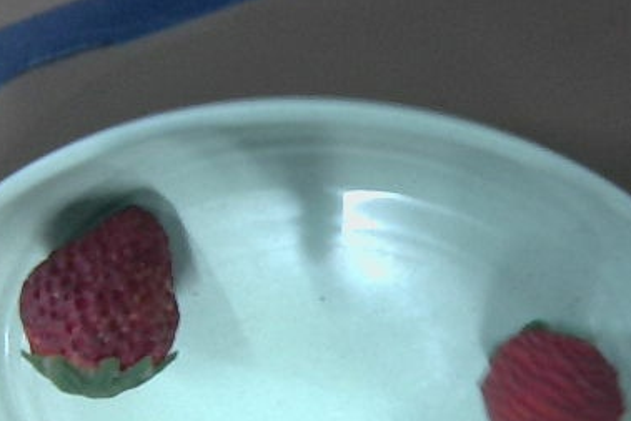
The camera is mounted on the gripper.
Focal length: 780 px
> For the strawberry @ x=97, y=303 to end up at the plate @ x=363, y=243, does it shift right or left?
right
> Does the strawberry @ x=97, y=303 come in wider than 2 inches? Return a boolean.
false
